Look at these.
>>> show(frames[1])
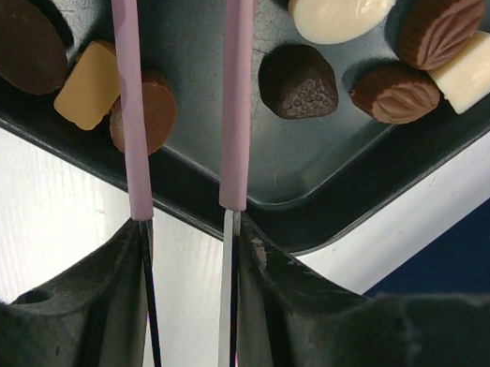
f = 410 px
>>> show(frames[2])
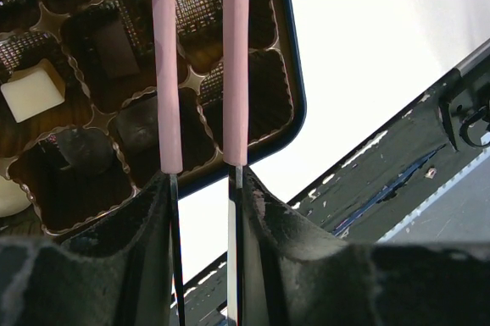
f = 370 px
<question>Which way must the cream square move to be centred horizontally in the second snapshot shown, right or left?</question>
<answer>Right.</answer>
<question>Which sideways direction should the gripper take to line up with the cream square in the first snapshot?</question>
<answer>Right.</answer>
